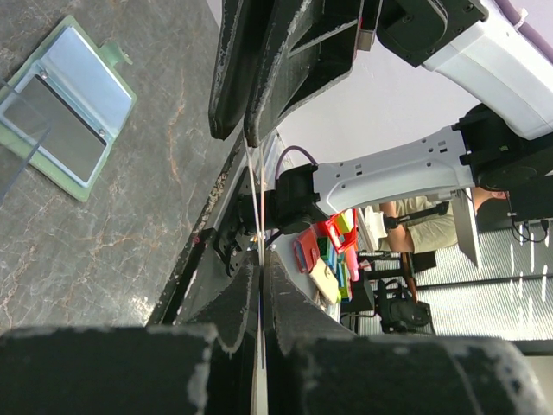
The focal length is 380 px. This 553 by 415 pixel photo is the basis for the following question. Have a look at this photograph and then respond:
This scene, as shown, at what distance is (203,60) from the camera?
0.604 m

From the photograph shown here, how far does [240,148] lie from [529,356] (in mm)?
4238

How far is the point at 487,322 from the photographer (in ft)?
13.111

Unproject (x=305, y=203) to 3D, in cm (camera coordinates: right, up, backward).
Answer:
(4.0, 0.5, -52.4)

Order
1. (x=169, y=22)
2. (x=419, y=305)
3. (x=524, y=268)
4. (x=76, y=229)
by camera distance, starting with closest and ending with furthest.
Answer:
(x=76, y=229) → (x=169, y=22) → (x=419, y=305) → (x=524, y=268)

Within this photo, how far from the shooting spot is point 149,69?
468mm

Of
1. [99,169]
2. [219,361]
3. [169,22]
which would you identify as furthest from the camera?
[169,22]

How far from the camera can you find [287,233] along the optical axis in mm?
567

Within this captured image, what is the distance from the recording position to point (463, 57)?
295 millimetres

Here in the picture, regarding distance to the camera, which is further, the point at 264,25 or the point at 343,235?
the point at 343,235

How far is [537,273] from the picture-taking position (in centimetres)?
412.6

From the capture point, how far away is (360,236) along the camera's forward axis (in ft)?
4.680

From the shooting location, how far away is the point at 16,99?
295 mm

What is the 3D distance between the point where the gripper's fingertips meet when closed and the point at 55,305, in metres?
0.237

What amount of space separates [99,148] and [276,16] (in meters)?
0.289

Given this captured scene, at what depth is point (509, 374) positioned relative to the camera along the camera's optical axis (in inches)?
1.23

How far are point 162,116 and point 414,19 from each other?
0.331 meters

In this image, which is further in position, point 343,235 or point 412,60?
point 343,235

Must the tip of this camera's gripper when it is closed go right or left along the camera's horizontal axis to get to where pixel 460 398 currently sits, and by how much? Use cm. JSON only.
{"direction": "right", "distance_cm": 2.1}

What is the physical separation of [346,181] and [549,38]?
0.456 meters

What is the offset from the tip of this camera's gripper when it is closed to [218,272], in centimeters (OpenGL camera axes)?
(-7.7, -7.3, -37.8)

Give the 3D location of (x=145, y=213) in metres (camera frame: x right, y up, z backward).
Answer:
(-0.147, -0.007, -0.416)

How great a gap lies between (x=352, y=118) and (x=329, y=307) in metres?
0.445

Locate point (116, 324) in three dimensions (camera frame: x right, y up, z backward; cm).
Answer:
(-15.3, -11.2, -35.2)

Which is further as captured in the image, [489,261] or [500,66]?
[489,261]

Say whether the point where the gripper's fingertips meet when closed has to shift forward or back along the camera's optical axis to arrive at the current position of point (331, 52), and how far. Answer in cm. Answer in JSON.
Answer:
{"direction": "forward", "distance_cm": 3.2}

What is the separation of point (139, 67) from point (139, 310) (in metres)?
0.287
